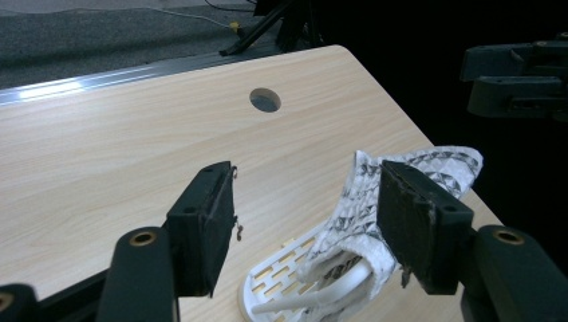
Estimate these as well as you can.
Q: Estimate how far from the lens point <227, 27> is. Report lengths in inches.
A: 61 in.
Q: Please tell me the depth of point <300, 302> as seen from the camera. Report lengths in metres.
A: 0.17 m.
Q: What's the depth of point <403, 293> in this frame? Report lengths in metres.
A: 0.35 m.
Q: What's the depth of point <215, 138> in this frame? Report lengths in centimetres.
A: 38 cm.
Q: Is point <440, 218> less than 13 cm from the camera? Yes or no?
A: Yes.
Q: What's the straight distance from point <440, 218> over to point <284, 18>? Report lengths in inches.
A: 61 in.
